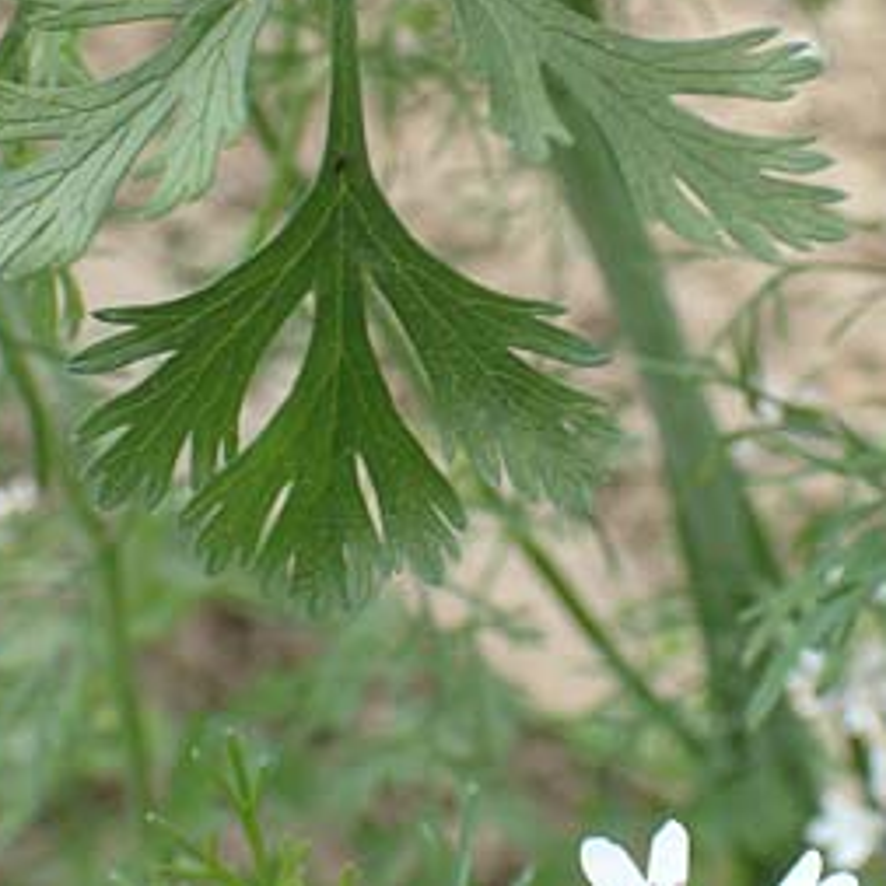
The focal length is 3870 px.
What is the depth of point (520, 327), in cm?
20.7
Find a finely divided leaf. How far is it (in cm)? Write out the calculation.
Location: (337, 404)
Edge pixels: (85, 425), (597, 404)
Apparent span = √((597 - 85)² + (425 - 404)²) = 512 px
True span ≈ 2.7 cm
Distance = focal length · true span / apparent span = 3870 · 2.7 / 512 = 20.4 cm
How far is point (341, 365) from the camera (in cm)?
20.9
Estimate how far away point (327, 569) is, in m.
0.205
